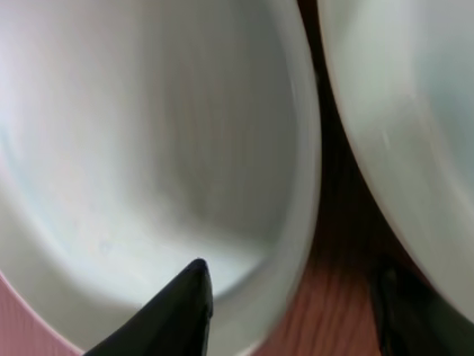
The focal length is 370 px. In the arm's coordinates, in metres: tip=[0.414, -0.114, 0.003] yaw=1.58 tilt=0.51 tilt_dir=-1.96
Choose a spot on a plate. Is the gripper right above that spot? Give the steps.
Plate: at (122, 107)
Going straight down, the gripper lands at: (312, 252)
Gap right in the picture ≈ -0.077 m
Gap up in the picture ≈ 0.040 m
Picture right, in the arm's axes = (cos(yaw), sin(yaw)) = (cos(1.58), sin(1.58)) = (-0.009, 1.000)
Picture up, in the arm's axes = (-sin(yaw), cos(yaw)) = (-1.000, -0.009)
Move = gap right × picture right + gap up × picture up = -0.077 × (-0.009, 1.000) + 0.040 × (-1.000, -0.009) = (-0.039, -0.077) m
Goal = tip + move = (0.414, -0.114) + (-0.039, -0.077) = (0.375, -0.191) m
Distance to move = √((-0.039)² + (-0.077)²) = 0.086 m
Lined up (within 0.02 m)? 0.086 ≥ 0.02, so no
